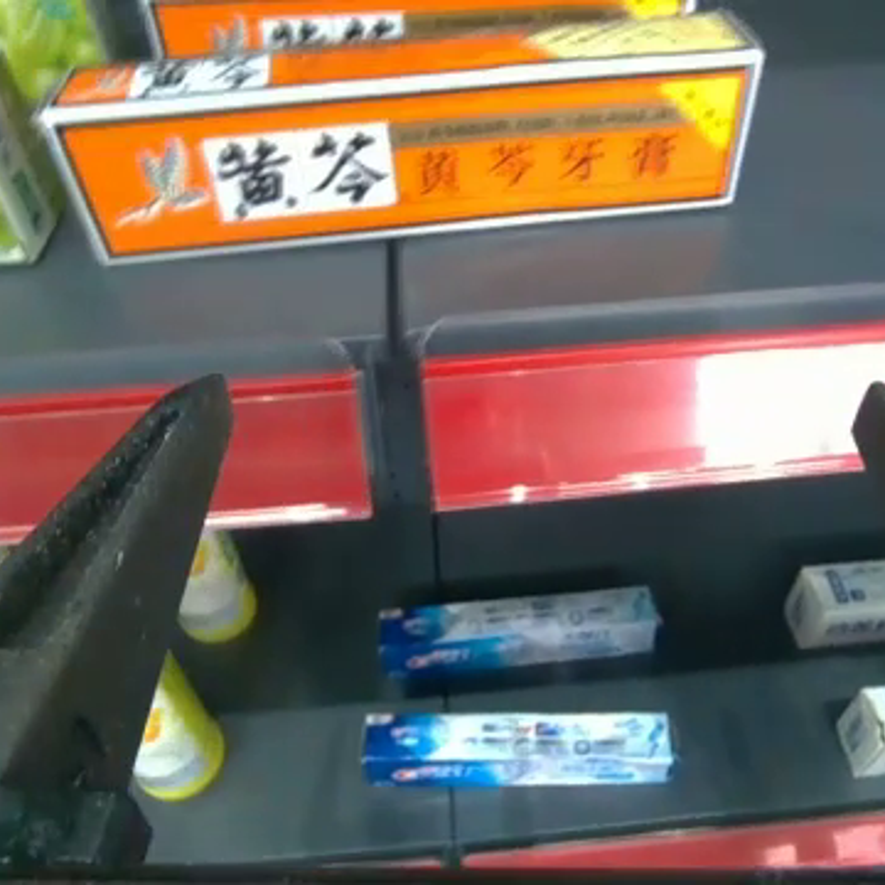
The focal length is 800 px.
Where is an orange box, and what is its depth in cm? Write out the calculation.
Location: (569, 121)
Edge pixels: (61, 168), (749, 106)
Span in the image = √((749 − 61)² + (168 − 106)²) = 691 px
Physical span ≈ 18.9 cm
Depth = focal length × physical span ÷ span in the image = 800 × 18.9 ÷ 691 = 21.9 cm
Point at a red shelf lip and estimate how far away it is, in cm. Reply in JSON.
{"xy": [667, 414], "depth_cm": 21.7}
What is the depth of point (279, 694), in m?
0.60
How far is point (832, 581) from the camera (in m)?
0.60
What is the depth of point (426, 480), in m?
0.22
